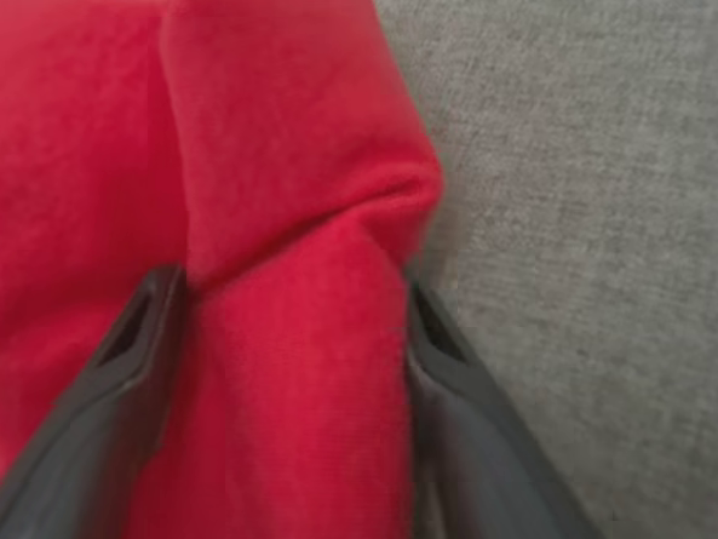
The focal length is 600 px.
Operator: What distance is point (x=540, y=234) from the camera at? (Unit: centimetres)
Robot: 8.6 centimetres
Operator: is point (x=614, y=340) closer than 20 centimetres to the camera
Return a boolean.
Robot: True
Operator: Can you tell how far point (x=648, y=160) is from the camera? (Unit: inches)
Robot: 3.3 inches
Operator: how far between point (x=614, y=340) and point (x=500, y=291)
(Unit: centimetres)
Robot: 1.6 centimetres
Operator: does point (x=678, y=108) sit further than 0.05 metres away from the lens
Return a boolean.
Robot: True
